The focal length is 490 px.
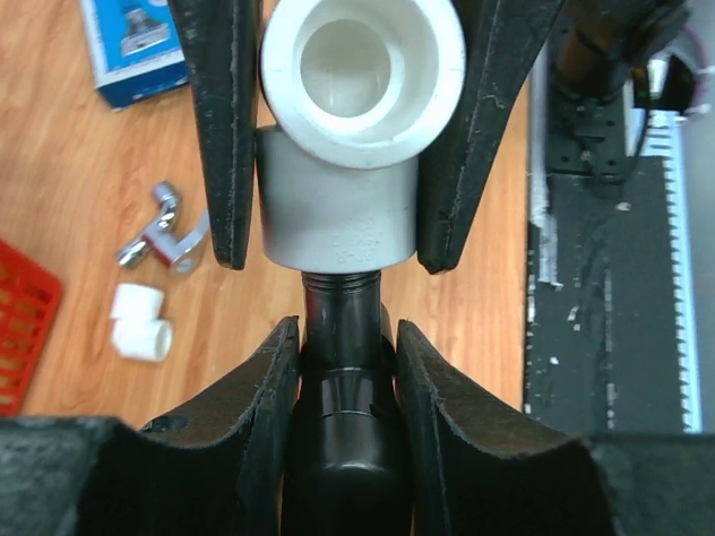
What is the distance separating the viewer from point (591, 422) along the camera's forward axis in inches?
14.59

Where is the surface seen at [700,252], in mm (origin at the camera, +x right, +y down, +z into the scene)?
(286, -13, 406)

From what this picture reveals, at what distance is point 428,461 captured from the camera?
8.5 centimetres

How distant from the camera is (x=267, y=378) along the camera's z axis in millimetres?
97

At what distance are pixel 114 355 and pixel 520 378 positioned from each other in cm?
33.7

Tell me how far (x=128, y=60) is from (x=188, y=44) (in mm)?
465

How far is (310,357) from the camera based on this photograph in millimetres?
121

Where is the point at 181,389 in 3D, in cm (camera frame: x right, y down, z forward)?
(-14.5, 10.0, 40.0)

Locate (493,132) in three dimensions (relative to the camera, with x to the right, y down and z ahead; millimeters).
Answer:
(25, -25, 91)

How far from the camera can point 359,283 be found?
0.110 meters

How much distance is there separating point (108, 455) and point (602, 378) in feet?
1.343

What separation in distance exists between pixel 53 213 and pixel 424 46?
0.477 meters

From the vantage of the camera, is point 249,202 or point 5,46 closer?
point 249,202

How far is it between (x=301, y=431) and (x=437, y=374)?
0.031m

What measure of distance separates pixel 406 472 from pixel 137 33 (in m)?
0.520

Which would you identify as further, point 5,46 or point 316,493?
point 5,46

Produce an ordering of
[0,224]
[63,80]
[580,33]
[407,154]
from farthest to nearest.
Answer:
[63,80]
[0,224]
[580,33]
[407,154]

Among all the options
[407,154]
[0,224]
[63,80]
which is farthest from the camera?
[63,80]

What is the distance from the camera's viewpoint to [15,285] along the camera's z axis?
36.3 cm

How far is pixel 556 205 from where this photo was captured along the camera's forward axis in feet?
1.406

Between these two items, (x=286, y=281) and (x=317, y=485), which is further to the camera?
(x=286, y=281)

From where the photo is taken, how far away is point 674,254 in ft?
1.332

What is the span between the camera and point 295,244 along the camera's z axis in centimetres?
10.2
